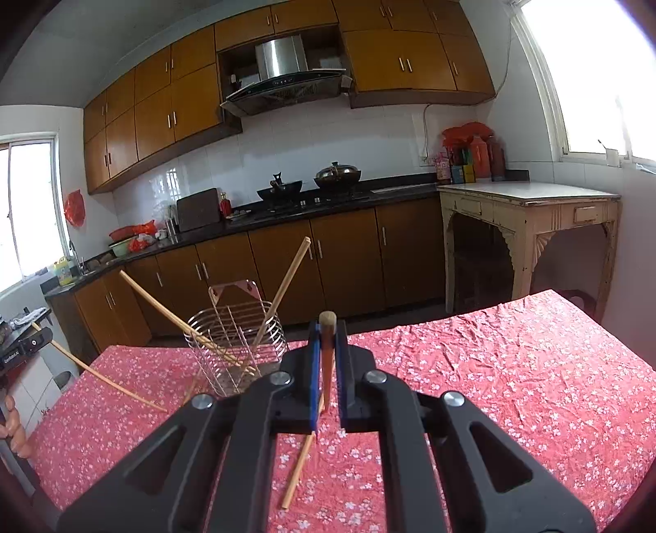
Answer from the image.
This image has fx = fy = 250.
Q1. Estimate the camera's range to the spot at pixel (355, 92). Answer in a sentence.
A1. The image puts the spot at pixel (355, 92) at a depth of 1.36 meters.

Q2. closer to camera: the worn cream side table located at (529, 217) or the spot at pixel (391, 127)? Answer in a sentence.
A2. From the camera's viewpoint, the closer of the worn cream side table located at (529, 217) and the spot at pixel (391, 127) is the worn cream side table located at (529, 217).

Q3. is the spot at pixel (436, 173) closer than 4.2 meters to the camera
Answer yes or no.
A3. Yes

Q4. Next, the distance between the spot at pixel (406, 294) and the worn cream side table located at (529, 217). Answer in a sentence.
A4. The distance of the spot at pixel (406, 294) from the worn cream side table located at (529, 217) is about 1.03 meters.

